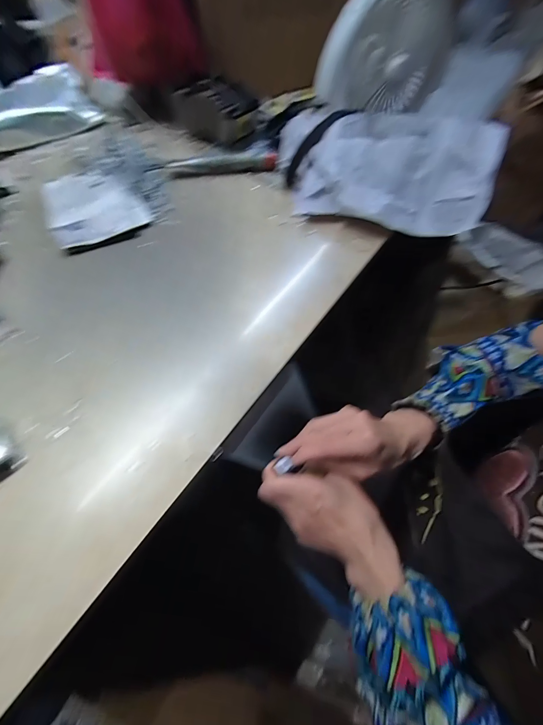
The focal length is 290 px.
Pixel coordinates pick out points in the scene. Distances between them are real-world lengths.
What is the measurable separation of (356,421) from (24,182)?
0.711m

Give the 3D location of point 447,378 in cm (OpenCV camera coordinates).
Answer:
(20.8, 1.9, 34.5)

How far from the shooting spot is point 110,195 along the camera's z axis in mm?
495

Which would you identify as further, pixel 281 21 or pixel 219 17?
pixel 219 17

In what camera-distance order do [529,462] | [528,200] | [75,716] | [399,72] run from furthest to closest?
1. [528,200]
2. [399,72]
3. [75,716]
4. [529,462]

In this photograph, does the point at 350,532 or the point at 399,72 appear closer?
the point at 350,532

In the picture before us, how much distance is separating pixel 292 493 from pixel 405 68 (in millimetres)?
734

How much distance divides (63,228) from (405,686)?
689 mm

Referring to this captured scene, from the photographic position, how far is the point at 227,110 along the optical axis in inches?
21.72

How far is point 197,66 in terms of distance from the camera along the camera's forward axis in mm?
606

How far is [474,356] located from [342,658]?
832 millimetres

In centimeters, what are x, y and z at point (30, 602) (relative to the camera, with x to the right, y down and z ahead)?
(-23.3, 23.1, 28.1)

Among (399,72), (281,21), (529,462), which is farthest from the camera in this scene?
(281,21)

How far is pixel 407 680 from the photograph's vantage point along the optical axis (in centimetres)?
21.6

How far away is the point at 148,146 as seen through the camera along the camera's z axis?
600 millimetres

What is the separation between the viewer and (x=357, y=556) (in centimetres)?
27.0

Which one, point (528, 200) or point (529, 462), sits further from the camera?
point (528, 200)

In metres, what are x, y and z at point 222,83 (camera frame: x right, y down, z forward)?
(-0.096, -0.541, 0.564)

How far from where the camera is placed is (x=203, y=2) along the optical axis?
664 mm

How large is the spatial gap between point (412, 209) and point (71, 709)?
2.433 ft

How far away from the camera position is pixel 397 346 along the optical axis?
91.1cm

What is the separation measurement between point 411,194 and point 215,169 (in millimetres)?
356

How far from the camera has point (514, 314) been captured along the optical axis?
720 mm
